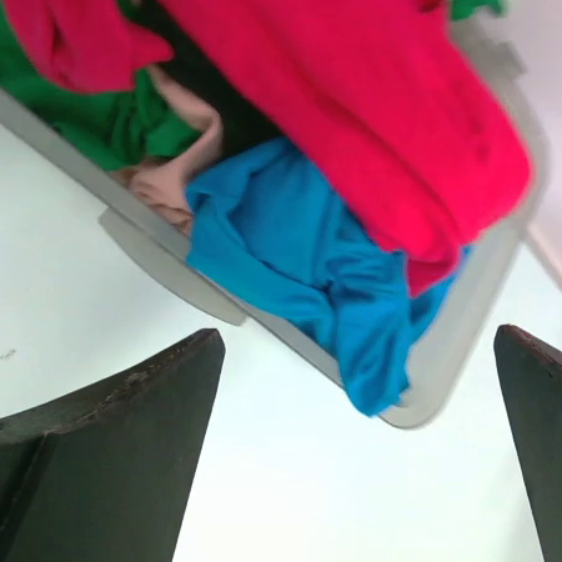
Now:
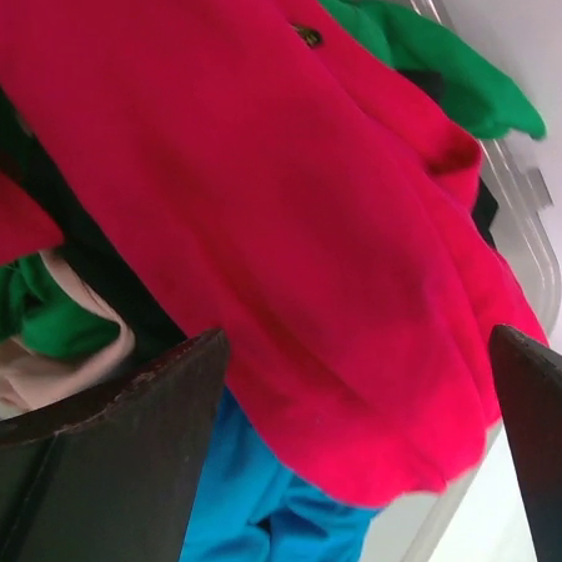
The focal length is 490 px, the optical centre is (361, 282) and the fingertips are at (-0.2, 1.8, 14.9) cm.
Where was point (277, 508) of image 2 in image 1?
[333, 277]
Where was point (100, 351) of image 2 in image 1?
[200, 137]
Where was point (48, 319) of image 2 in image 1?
[163, 130]
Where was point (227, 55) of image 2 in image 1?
out of view
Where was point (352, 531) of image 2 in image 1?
[395, 297]
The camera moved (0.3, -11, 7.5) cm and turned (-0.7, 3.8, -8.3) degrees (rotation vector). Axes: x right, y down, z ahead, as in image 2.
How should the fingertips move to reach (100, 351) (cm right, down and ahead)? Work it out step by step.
In image 1: (200, 137)
Lens distortion: small
Without the rotation = (200, 137) rotated by (0.7, -3.8, 8.3) degrees = (186, 102)
Parallax in y = 102 − 351 = -249 px
Pixels from centre = 102 − 282 = -180 px
Depth = (focal length × move down − pixels from centre × move ahead) ÷ parallax = (490 × (-11) − (-180) × 7.5) ÷ (-249) = (-5390 − (-1350)) ÷ (-249) = -4040 ÷ (-249) = 16.2 cm
Right of the camera = (x − centre x) × depth ÷ focal length = (100 − 361) × 16.2 ÷ 490 = -8.6 cm
Down from the camera = (y − centre y) × depth ÷ focal length = (351 − 282) × 16.2 ÷ 490 = 2.3 cm
Offset = (right, down, depth) − fingertips = (-8.6, 2.3, 16.2) − (-0.2, 1.8, 14.9) = (-8.4, 0.5, 1.3) cm
Would closing now pinch that exact spot? no
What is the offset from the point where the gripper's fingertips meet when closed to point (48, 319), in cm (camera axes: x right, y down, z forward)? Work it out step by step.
In image 1: (163, 130)
Lens distortion: small
Without the rotation = (163, 130) rotated by (0.7, -3.8, 8.3) degrees = (149, 89)
Parallax in y = 89 − 319 = -230 px
Pixels from centre = 89 − 282 = -193 px
Depth = (focal length × move down − pixels from centre × move ahead) ÷ parallax = (490 × (-11) − (-193) × 7.5) ÷ (-230) = (-5390 − (-1447.5)) ÷ (-230) = -3942.5 ÷ (-230) = 17.1 cm
Right of the camera ≈ -11.1 cm
Down from the camera ≈ 1.3 cm
Offset = (right, down, depth) − fingertips = (-11.1, 1.3, 17.1) − (-0.2, 1.8, 14.9) = (-10.9, -0.5, 2.2) cm
Would closing now pinch that exact spot? no
